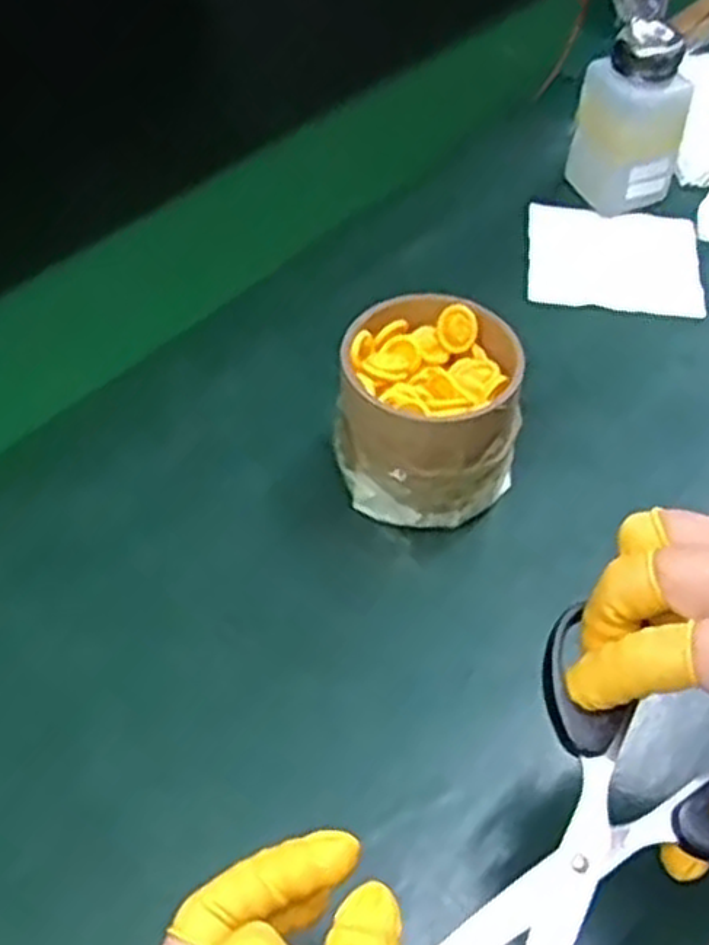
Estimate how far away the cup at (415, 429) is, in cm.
46.9
